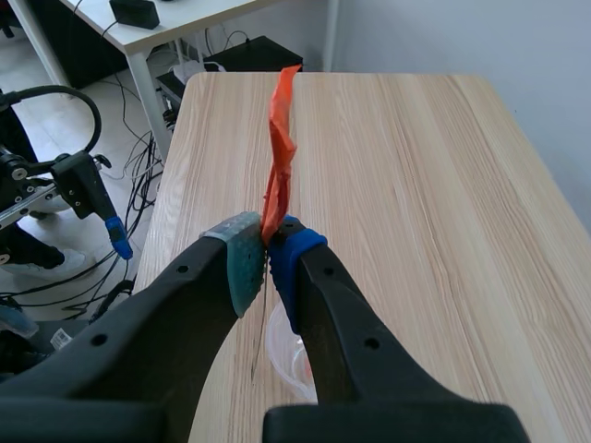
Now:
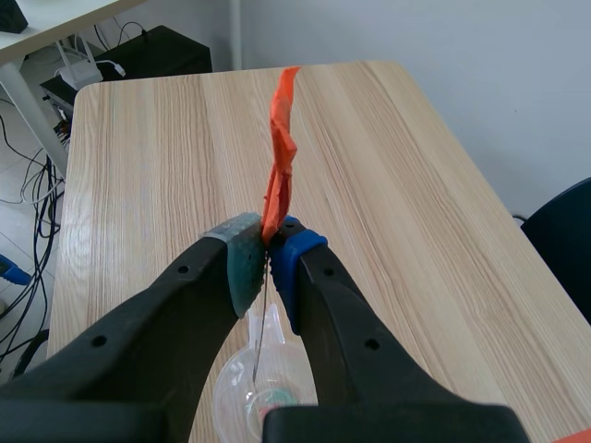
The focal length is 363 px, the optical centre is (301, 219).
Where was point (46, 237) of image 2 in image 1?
[137, 210]
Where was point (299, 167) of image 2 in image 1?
[372, 160]
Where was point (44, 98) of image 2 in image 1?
[157, 89]
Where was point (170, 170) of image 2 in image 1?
[256, 149]
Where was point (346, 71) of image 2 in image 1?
[431, 81]
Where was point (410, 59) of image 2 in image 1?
[499, 78]
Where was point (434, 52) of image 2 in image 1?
[526, 71]
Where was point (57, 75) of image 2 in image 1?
[171, 71]
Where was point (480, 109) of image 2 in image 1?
[571, 133]
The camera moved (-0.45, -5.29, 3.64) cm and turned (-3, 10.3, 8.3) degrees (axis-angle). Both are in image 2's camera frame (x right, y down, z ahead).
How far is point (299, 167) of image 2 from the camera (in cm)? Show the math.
In image 1: (372, 160)
Lens distortion: small
Corrected for the turn = (372, 160) rotated by (3, -10.3, -8.3) degrees = (296, 137)
Parallax in y = 137 - 167 = -30 px
Pixels from centre = 137 - 219 = -82 px
Depth = (focal length * move down - pixels from centre * move ahead) / parallax = (363 * (-5.29) - (-82) * 3.64) / (-30) = (-1920.27 - (-298.48)) / (-30) = -1621.79 / (-30) = 54.1 cm
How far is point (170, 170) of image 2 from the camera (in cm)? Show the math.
In image 1: (256, 149)
Lens distortion: small
Corrected for the turn = (256, 149) rotated by (3, -10.3, -8.3) degrees = (175, 138)
Parallax in y = 138 - 170 = -32 px
Pixels from centre = 138 - 219 = -81 px
Depth = (focal length * move down - pixels from centre * move ahead) / parallax = (363 * (-5.29) - (-81) * 3.64) / (-32) = (-1920.27 - (-294.84)) / (-32) = -1625.43 / (-32) = 50.8 cm
